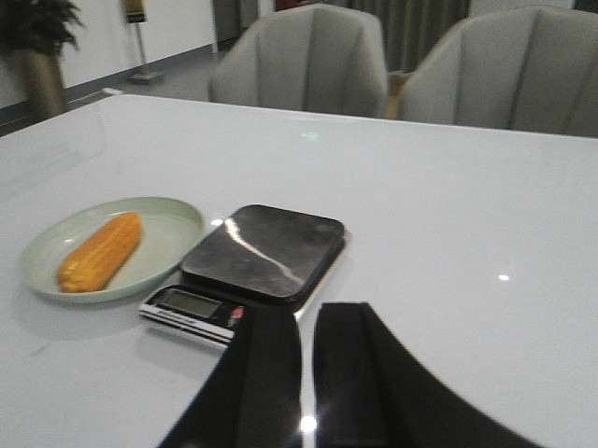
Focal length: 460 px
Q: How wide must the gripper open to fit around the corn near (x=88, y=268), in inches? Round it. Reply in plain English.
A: In reality, the corn near (x=88, y=268) is 2 in wide.
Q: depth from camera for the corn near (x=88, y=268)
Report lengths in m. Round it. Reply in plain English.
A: Measured from the camera, the corn near (x=88, y=268) is 0.46 m away.
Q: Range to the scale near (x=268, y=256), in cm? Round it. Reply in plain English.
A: Relative to the camera, the scale near (x=268, y=256) sits at a depth of 46 cm.
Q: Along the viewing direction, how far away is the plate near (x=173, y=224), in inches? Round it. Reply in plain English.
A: The camera is separated from the plate near (x=173, y=224) by 23 in.
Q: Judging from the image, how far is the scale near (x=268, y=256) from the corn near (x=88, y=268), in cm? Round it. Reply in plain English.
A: The distance from the scale near (x=268, y=256) to the corn near (x=88, y=268) is 18 cm.
